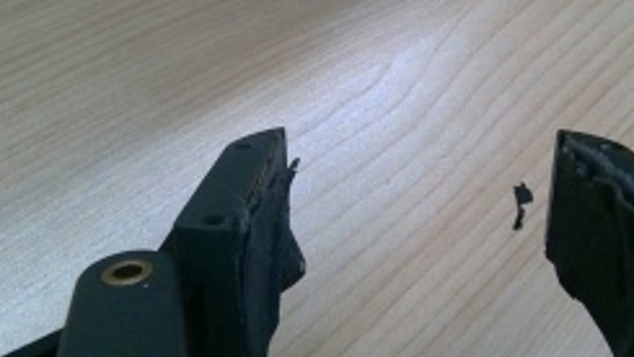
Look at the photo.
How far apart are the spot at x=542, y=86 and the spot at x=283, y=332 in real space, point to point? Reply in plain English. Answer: Somewhere around 12.2 cm.
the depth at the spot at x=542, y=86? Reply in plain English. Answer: It's 19.1 cm away.
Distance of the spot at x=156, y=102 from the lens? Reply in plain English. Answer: About 16.3 cm.
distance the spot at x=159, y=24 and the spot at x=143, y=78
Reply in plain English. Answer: 1.9 cm or so.
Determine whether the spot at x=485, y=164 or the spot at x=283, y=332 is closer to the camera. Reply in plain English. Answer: The spot at x=283, y=332 is the nearer one.
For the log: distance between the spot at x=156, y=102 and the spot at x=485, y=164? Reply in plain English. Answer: roughly 10.1 cm
